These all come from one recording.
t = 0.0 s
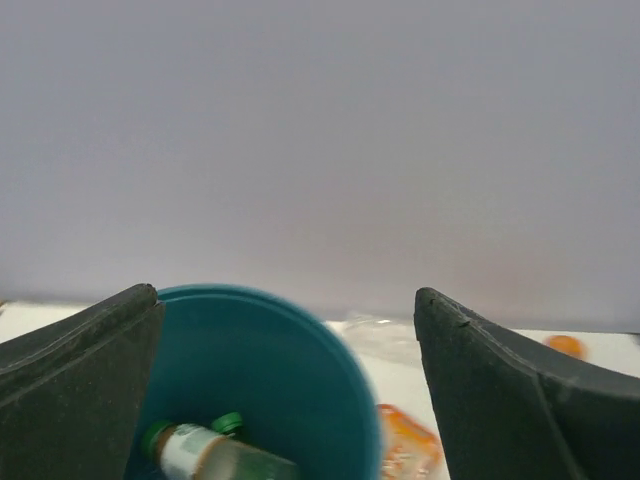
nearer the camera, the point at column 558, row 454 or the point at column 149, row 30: The point at column 558, row 454.
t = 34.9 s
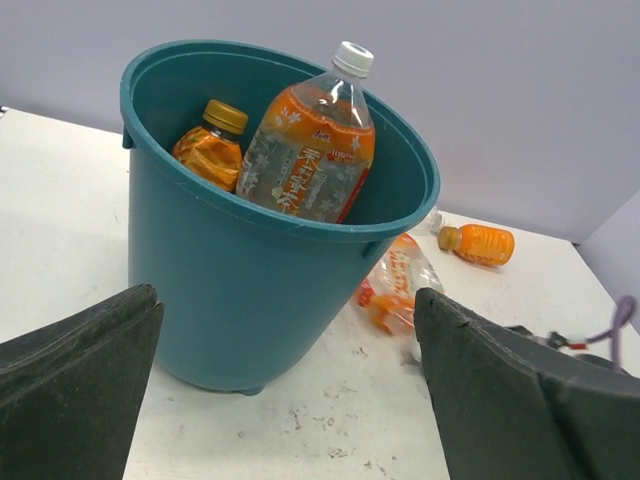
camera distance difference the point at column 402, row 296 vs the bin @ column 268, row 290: 26.7cm.
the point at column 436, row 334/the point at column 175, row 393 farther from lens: The point at column 175, row 393.
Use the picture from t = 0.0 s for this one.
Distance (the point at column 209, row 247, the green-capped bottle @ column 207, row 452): 30.4cm.
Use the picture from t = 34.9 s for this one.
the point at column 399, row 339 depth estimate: 58.4cm.
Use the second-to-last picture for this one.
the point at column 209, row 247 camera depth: 62.3cm.
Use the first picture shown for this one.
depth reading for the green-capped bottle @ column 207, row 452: 38.7cm.
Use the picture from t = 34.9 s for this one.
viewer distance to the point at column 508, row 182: 84.8cm.
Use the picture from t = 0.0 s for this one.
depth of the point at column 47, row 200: 54.9cm.
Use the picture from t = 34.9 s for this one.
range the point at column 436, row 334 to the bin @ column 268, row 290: 18.3cm.
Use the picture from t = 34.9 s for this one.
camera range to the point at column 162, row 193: 26.5cm.
